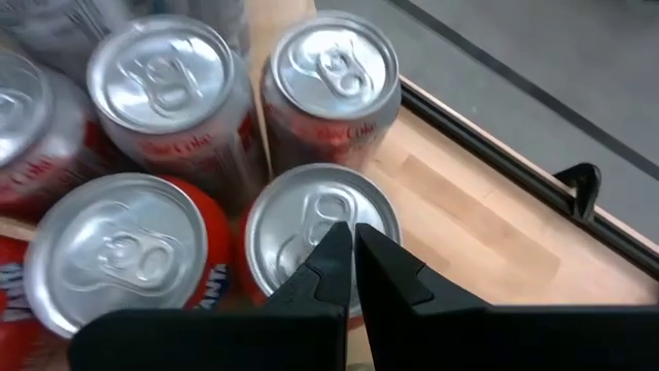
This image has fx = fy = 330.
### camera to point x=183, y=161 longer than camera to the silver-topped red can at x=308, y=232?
yes

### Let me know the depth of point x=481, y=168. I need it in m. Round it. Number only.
0.43

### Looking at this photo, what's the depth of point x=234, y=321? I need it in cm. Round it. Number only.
4

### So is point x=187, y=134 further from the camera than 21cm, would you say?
no

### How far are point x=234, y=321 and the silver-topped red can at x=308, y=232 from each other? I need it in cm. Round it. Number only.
8

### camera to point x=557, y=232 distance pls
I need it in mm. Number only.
411

